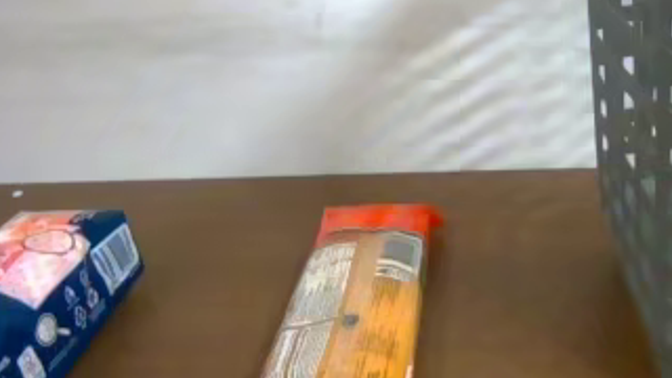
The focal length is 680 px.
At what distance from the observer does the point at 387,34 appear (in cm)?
58.4

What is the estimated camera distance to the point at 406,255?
42.4 cm

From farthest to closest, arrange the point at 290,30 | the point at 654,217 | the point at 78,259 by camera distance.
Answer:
the point at 290,30
the point at 78,259
the point at 654,217

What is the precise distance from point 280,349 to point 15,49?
43.9 cm

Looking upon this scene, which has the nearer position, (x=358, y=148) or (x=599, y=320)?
(x=599, y=320)

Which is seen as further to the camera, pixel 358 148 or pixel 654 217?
pixel 358 148

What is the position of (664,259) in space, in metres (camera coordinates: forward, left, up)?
(0.280, -0.145, -0.030)

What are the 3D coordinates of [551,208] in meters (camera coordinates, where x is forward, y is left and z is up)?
(0.530, -0.173, -0.015)

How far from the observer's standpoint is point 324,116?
0.627 meters

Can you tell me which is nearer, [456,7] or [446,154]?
[456,7]

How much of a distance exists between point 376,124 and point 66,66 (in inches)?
10.88

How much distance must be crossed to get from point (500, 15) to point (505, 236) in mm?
185

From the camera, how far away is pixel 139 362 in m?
0.422

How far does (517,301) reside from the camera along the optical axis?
0.421m

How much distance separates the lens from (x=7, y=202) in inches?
26.72

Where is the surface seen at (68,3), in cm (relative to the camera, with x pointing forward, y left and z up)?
(63.6, 21.8, 15.3)

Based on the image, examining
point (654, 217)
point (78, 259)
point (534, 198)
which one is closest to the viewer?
point (654, 217)

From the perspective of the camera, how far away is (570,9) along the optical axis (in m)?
0.542

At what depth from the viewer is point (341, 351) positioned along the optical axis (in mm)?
340

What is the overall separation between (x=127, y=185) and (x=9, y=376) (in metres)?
0.326

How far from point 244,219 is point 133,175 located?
163 millimetres

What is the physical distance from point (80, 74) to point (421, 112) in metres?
0.301

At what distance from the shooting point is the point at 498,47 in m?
0.568
